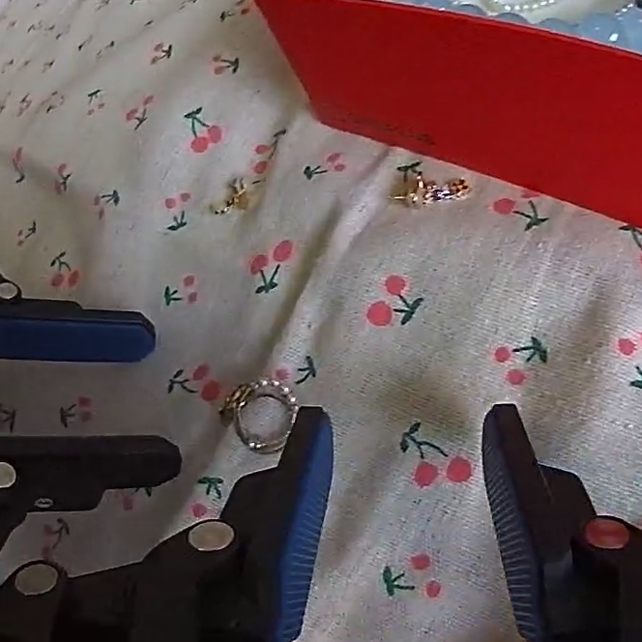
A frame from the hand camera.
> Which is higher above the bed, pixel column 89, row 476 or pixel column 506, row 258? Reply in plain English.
Of pixel column 89, row 476 and pixel column 506, row 258, pixel column 89, row 476 is higher.
